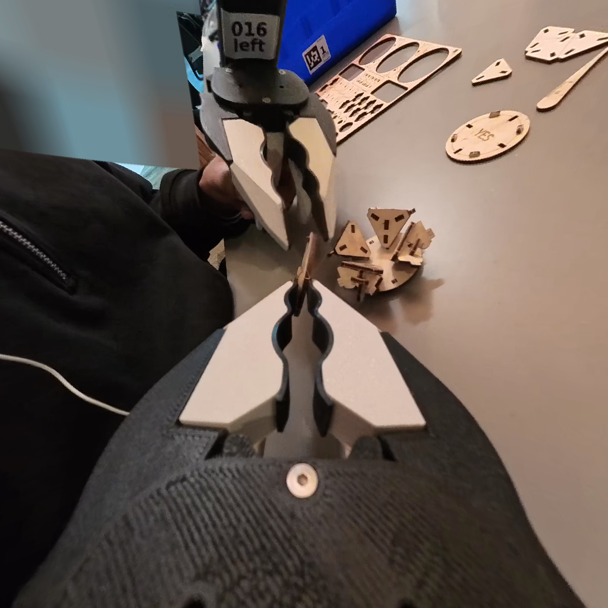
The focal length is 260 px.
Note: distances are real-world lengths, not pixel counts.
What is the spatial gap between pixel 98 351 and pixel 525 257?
0.907 feet

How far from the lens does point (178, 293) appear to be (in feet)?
0.765

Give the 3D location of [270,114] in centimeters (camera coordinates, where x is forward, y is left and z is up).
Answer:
(18.9, 2.4, 14.0)

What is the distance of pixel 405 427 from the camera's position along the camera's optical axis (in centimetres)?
6.4

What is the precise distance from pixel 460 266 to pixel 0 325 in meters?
0.274

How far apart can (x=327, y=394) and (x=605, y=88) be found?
27.8 centimetres

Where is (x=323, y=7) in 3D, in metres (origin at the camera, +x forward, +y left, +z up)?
(0.367, -0.028, 0.426)

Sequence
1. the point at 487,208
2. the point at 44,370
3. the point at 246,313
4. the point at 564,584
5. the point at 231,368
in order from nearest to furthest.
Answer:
1. the point at 564,584
2. the point at 231,368
3. the point at 246,313
4. the point at 44,370
5. the point at 487,208

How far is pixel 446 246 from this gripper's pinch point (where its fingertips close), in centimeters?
10.3

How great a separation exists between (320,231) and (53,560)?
16.0 centimetres

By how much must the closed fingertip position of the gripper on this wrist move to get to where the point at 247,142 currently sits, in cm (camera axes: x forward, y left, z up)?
(1.7, 3.7, 9.3)

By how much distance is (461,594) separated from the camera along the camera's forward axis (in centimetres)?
3.8

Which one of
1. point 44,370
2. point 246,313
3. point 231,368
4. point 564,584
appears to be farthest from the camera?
point 44,370

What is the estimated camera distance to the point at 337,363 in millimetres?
81

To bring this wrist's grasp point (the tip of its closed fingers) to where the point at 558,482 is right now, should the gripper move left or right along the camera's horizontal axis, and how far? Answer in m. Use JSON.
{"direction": "right", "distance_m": 0.102}

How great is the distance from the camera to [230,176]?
0.224 metres

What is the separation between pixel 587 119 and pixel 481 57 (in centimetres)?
14.8

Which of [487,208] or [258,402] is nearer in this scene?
[258,402]

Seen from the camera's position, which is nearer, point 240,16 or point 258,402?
point 258,402

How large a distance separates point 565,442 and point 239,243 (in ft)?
1.001

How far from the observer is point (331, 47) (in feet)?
1.328

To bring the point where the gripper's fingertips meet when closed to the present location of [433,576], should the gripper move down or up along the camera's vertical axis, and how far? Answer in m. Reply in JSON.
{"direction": "down", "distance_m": 0.056}

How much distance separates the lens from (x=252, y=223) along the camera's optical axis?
316 mm

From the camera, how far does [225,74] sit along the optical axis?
0.618 ft

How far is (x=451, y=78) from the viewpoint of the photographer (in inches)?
10.12

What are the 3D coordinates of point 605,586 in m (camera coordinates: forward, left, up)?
(0.086, -0.102, -0.096)

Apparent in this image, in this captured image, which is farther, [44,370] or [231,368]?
[44,370]
